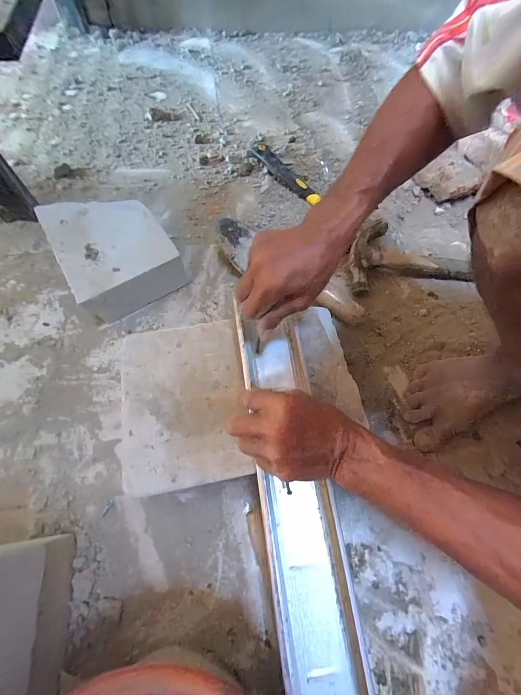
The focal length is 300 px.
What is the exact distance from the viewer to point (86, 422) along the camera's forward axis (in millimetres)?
419

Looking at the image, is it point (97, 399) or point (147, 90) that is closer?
point (97, 399)

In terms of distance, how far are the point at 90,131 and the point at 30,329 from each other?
1.634 ft

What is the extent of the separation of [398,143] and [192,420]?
1.163 feet

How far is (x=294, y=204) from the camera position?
594 millimetres

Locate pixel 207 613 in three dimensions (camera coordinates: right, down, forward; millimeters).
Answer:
(-60, 300, 340)

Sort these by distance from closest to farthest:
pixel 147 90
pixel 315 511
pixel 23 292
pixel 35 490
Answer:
pixel 315 511 → pixel 35 490 → pixel 23 292 → pixel 147 90

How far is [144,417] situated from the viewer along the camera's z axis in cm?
35.2

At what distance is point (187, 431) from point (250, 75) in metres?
0.94

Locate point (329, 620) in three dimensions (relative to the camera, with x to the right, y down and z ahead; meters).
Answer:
(0.068, 0.268, 0.296)

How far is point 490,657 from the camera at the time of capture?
336 millimetres

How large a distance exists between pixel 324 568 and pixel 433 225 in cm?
61.9

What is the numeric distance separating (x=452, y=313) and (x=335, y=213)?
35.6 centimetres

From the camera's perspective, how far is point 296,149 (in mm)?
683

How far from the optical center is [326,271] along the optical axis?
0.29 metres

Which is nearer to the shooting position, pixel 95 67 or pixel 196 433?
pixel 196 433

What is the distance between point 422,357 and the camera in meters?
0.47

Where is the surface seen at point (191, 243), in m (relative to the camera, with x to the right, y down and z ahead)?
(-0.129, -0.192, 0.559)

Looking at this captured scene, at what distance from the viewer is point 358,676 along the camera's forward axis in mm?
280

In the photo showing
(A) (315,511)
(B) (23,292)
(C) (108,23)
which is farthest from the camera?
(C) (108,23)

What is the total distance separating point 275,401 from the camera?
0.890ft

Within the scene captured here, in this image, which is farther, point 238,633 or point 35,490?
point 35,490

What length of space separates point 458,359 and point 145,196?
0.63 metres
